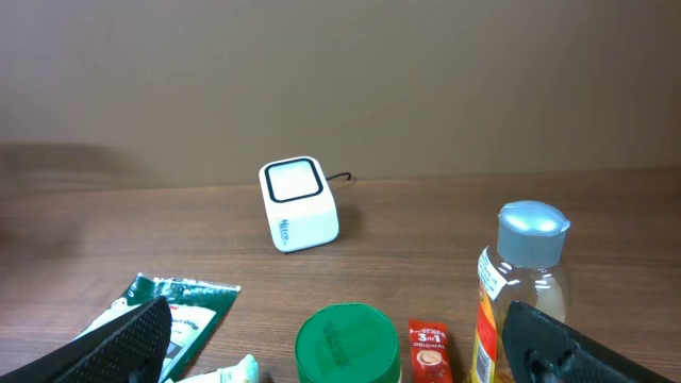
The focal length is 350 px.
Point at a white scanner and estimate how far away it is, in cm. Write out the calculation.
Pixel: (294, 185)
Edges: (266, 210), (331, 195)
Size in the image = √((331 − 266)² + (210 − 195)²) = 67 px
Actual size ≈ 8.4 cm
Distance = focal length × actual size ÷ size in the image = 350 × 8.4 ÷ 67 = 43.9 cm
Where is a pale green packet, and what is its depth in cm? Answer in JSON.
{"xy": [199, 299], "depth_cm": 38.4}
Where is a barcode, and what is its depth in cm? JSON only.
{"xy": [485, 367], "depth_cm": 22.2}
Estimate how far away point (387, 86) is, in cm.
56.2
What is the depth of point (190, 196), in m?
0.661
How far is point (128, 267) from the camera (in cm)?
46.7
